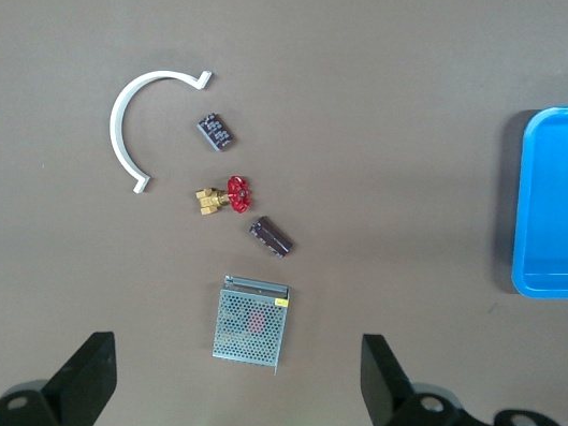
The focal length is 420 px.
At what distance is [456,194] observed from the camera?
1.978 ft

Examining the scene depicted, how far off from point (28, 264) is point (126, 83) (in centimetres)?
32.6

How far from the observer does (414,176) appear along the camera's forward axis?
59.8 cm

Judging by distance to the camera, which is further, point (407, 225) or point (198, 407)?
point (198, 407)

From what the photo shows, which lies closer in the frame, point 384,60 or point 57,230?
point 384,60

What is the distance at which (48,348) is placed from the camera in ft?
2.19

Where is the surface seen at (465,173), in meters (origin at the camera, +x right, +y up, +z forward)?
(0.256, 0.057, 0.596)

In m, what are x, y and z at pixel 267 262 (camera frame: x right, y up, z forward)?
(-0.025, -0.074, 0.630)

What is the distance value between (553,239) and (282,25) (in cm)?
48.9

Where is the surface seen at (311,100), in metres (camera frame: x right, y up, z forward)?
(0.038, 0.157, 0.577)

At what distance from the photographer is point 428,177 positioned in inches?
23.55

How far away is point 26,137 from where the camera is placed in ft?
1.95

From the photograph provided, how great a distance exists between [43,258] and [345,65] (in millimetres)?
539

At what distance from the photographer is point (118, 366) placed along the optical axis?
2.205ft

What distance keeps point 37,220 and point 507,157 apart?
69.8 centimetres

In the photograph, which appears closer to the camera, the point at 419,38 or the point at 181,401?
the point at 419,38

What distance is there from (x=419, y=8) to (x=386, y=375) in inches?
21.74

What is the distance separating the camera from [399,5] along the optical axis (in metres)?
0.55

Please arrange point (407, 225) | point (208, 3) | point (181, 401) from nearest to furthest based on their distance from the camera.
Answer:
1. point (208, 3)
2. point (407, 225)
3. point (181, 401)

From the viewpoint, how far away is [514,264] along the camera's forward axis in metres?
0.59

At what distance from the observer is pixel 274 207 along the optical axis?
61.1cm

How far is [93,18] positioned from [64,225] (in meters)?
0.31

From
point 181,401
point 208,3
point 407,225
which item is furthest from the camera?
point 181,401
